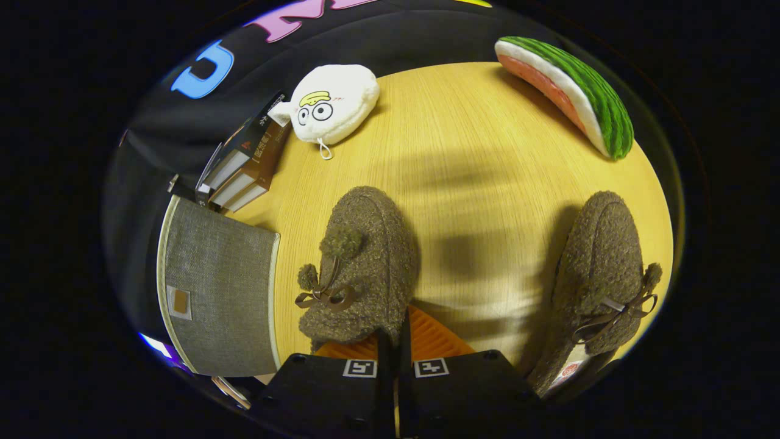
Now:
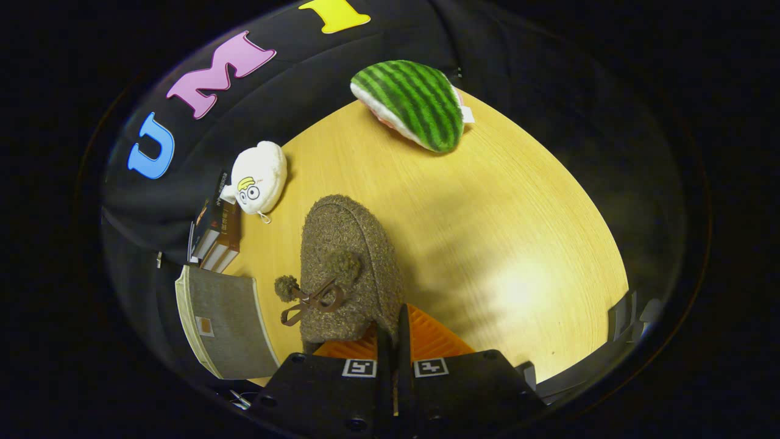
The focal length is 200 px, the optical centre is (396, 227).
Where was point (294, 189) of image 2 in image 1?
[380, 125]
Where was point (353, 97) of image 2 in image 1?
[467, 59]
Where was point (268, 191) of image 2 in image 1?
[345, 115]
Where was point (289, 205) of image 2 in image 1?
[367, 142]
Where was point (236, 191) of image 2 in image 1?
[295, 108]
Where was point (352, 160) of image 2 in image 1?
[488, 115]
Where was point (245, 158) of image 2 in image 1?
[324, 71]
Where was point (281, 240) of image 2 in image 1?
[344, 190]
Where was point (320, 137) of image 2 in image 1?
[430, 80]
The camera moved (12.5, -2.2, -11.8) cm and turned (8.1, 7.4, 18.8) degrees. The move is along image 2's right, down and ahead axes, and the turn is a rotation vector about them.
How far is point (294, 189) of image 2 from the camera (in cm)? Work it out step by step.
Same point in image 1: (380, 125)
Lens distortion: too large to triangulate
Estimated depth ≈ 40.6 cm
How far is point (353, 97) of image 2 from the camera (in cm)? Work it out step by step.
Same point in image 1: (467, 59)
Lens distortion: too large to triangulate
Estimated depth ≈ 55.2 cm
